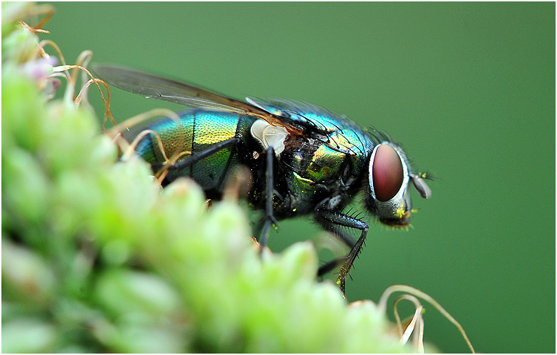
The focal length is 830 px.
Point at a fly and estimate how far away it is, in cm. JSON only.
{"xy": [278, 157], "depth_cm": 2.6}
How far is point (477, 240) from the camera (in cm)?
3.4
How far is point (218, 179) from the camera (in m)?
0.03
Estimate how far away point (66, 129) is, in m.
0.01
